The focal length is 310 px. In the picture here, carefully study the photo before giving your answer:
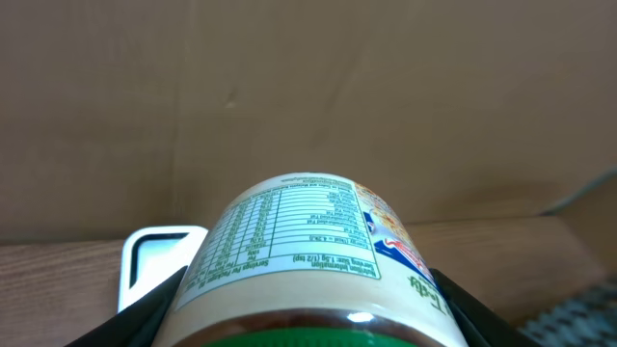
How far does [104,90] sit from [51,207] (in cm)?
17.7

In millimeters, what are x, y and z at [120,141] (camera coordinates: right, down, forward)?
(-179, -31, 294)

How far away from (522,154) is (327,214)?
0.54 metres

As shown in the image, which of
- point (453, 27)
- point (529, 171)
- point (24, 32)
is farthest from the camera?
point (529, 171)

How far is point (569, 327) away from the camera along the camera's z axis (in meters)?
0.37

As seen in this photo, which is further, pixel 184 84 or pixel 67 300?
pixel 67 300

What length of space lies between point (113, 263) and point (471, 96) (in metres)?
0.47

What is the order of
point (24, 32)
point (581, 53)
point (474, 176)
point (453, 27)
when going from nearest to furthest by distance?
point (24, 32), point (453, 27), point (581, 53), point (474, 176)

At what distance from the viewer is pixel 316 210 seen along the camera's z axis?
80 mm

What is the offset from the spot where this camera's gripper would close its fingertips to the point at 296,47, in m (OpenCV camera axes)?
(-0.010, -0.140, 0.168)

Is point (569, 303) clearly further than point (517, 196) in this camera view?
No

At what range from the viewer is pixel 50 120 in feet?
0.86

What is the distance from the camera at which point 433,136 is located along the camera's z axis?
0.40 meters

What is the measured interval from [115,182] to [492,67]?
16.69 inches

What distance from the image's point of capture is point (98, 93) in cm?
25.4

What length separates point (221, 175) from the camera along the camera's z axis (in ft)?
1.19

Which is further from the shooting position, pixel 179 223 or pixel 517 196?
pixel 517 196

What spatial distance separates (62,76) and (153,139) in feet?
0.28

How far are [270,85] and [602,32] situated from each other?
366 mm

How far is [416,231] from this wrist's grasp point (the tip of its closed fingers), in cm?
52.8

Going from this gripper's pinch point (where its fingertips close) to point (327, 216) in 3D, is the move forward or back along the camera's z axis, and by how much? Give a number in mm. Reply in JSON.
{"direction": "back", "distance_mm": 17}

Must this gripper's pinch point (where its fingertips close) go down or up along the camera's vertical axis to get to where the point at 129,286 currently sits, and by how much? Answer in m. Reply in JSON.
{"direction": "down", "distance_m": 0.073}

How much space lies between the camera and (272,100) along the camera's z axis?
29.9 centimetres

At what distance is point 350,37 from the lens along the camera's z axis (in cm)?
26.8

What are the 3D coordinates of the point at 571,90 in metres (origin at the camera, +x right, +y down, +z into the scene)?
(0.339, -0.109, 0.401)

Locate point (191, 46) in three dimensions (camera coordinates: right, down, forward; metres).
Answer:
(-0.092, -0.099, 0.242)

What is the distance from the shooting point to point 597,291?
1.141 feet
